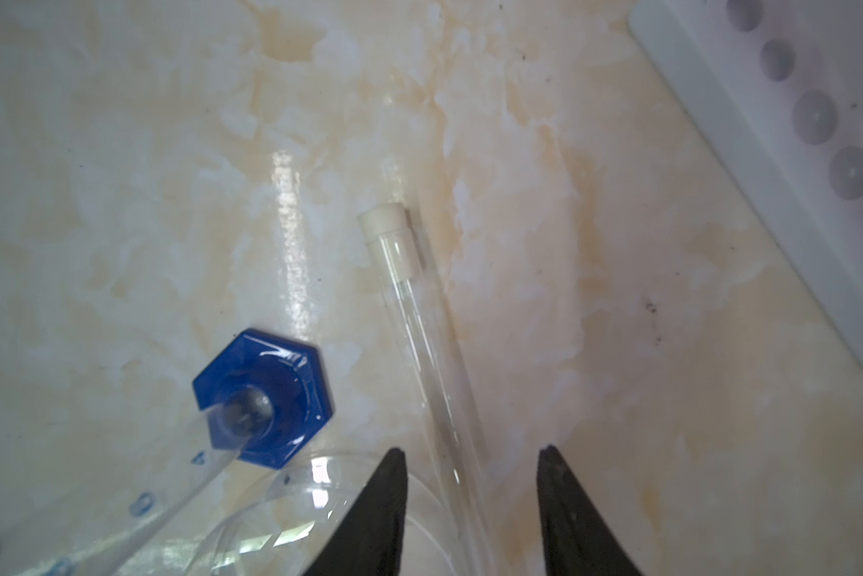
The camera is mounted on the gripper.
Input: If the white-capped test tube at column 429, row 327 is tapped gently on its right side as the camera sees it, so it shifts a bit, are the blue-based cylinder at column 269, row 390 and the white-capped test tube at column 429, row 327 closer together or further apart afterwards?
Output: Closer together
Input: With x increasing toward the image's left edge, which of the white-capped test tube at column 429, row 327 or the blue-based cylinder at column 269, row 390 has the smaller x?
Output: The white-capped test tube
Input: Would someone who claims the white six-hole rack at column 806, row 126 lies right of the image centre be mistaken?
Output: No
